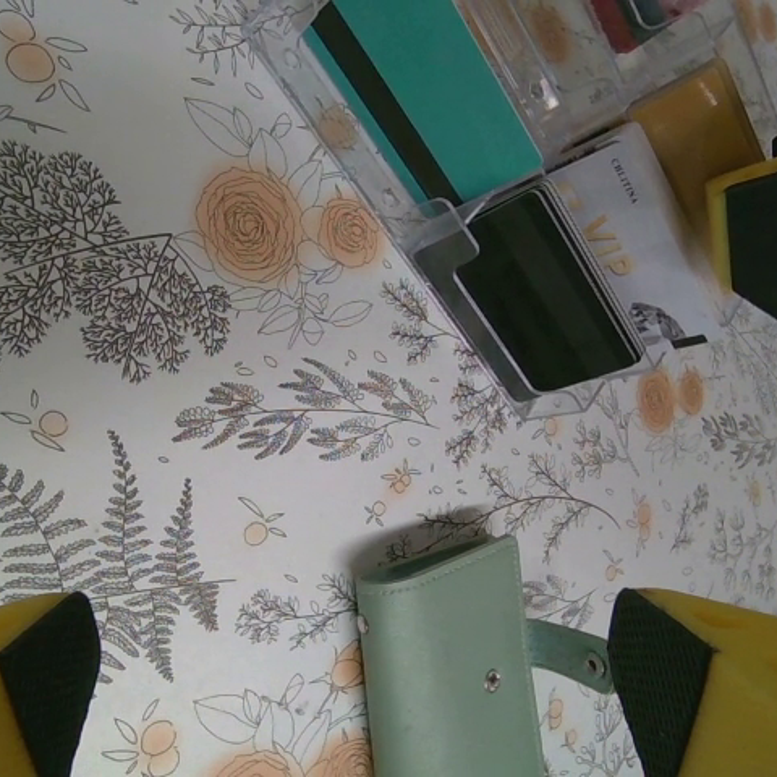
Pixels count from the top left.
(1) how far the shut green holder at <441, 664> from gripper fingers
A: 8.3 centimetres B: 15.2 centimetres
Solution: B
